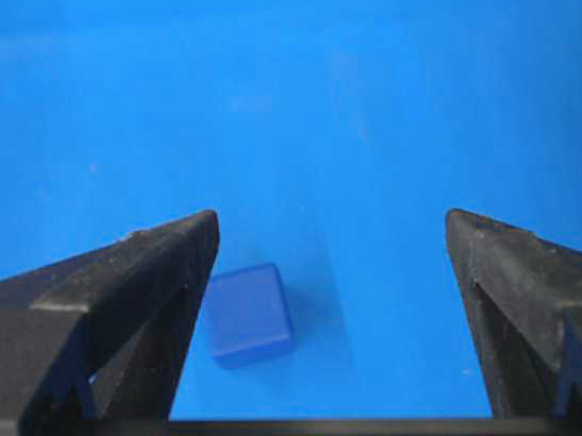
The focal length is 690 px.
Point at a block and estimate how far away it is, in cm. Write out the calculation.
Pixel: (250, 315)
Opposite edges: (235, 270), (258, 361)
Apparent span = sqrt((258 - 235)**2 + (361 - 270)**2) = 94 px
Actual span ~ 4.9 cm
Depth = focal length * actual span / apparent span = 690 * 4.9 / 94 = 36.0 cm
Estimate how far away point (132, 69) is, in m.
0.417
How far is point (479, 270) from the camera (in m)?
0.127
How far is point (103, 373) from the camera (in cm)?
12.1
